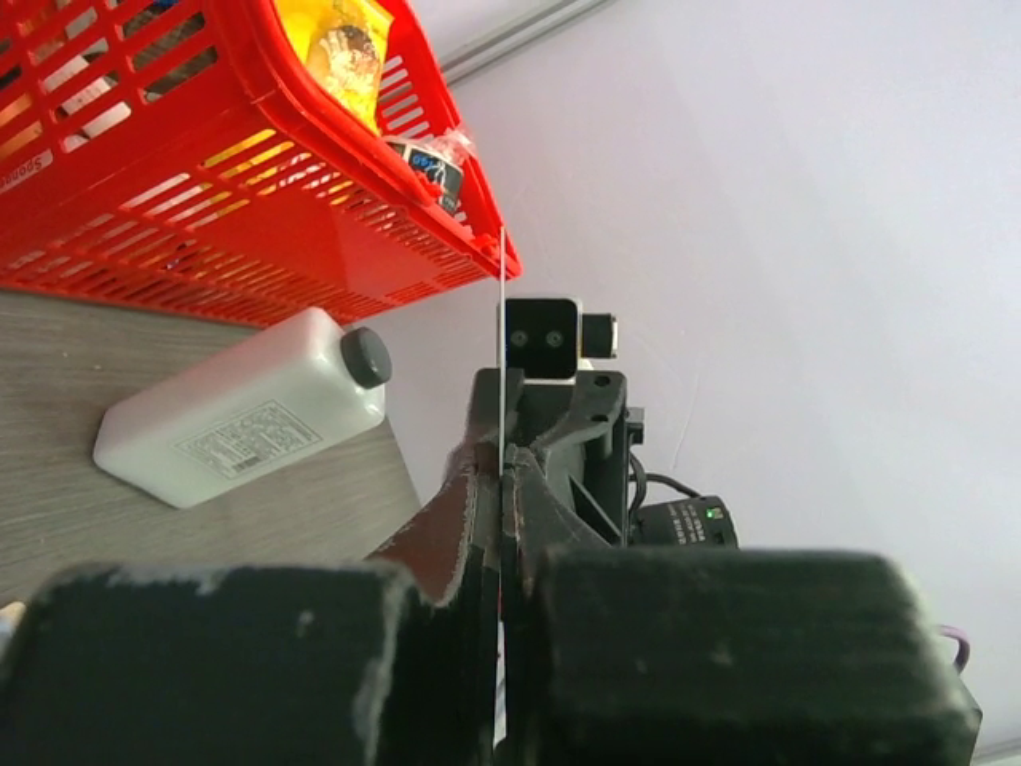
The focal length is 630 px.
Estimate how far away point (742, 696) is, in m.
0.030
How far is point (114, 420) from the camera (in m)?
0.375
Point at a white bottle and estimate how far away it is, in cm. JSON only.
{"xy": [295, 390], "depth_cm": 34.6}
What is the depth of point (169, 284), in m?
0.414
